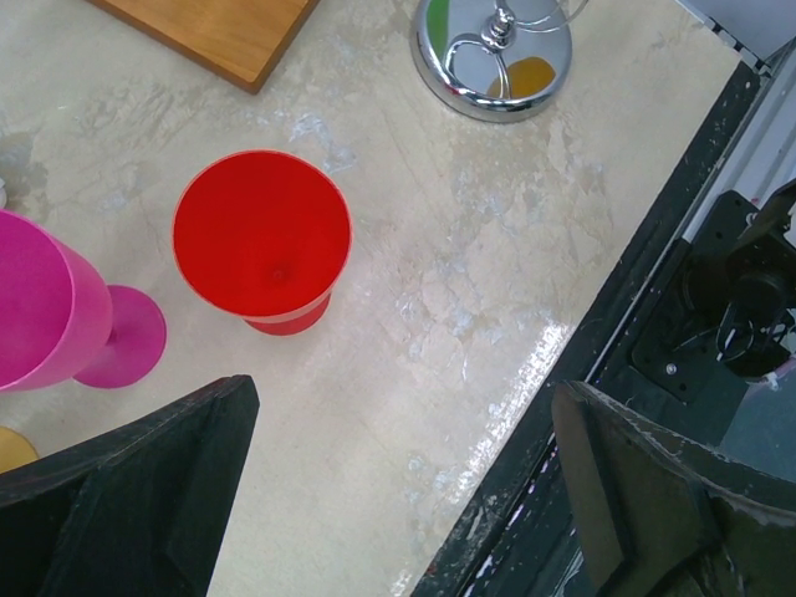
Numbering the items starting from the image's left edge, which gets number 1, the red cup located at [263, 233] or the pink cup located at [14, 322]?
Answer:
The pink cup
If this photo were flipped left to right, which half would the red cup located at [263, 233] appear in, left or right?
Answer:
Right
Is the pink cup located at [14, 322]'s pixel x-coordinate less than half the image width?
Answer:
Yes
